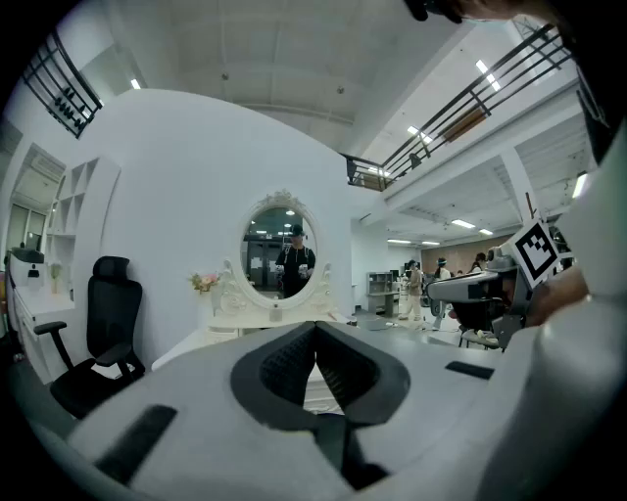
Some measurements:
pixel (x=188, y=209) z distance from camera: 74.0 cm
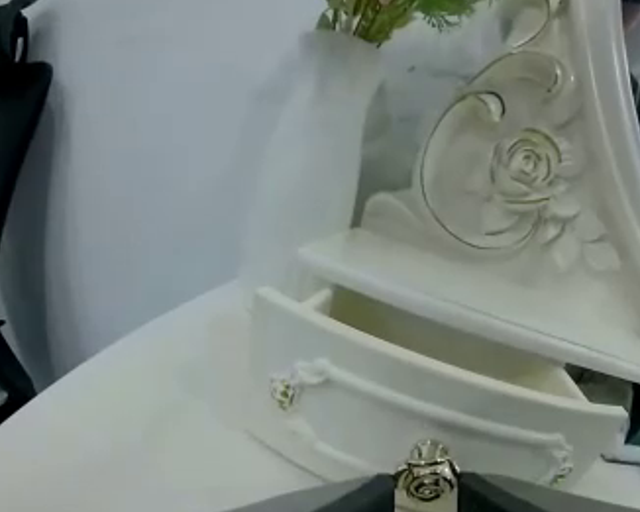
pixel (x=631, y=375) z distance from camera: 10.3 cm
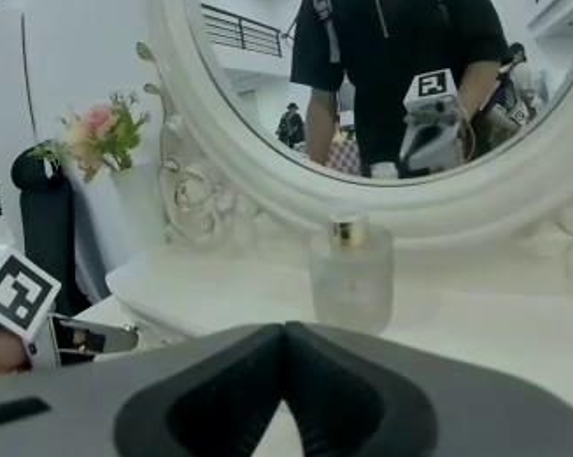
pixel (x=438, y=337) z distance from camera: 18.7 cm
